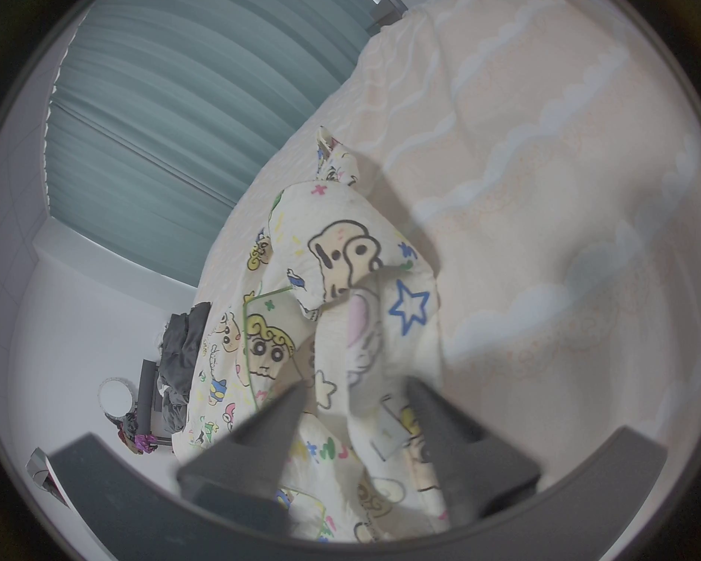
The depth of pixel column 304, row 330 is 5.4 in.
The camera sees pixel column 175, row 273 at a depth of 77.1 in.
The distance separating pixel column 304, row 330 and pixel column 402, row 339 is roughly 3.1 in.
The camera sees pixel column 458, row 126 at a depth of 4.3 in.
In camera coordinates, pixel column 402, row 339 has a depth of 3.4 in.
Measured from the camera, pixel column 223, row 284 is 18.6 in away.
The depth of pixel column 443, row 203 is 4.1 in.
The estimated depth of pixel column 375, row 257 from the camera is 3.3 in.
